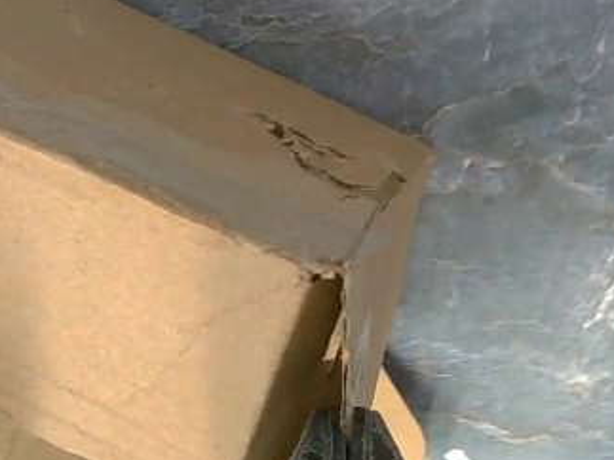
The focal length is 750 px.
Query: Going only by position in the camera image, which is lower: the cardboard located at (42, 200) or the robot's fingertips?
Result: the robot's fingertips
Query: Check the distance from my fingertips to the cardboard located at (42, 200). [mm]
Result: 70 millimeters
